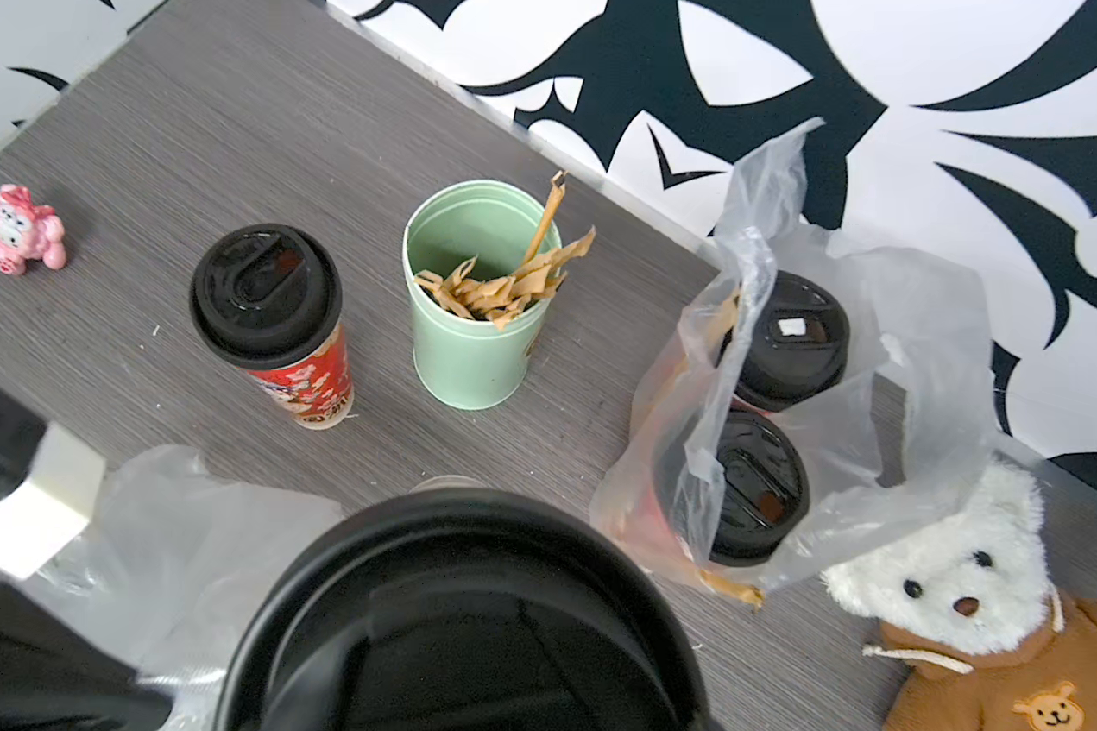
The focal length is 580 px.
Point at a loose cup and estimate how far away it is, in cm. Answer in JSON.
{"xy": [271, 306], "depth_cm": 33.9}
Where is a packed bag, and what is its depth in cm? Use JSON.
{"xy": [854, 395], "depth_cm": 32.9}
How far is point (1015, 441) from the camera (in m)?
0.559
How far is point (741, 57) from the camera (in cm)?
46.1
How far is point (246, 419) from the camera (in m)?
0.499
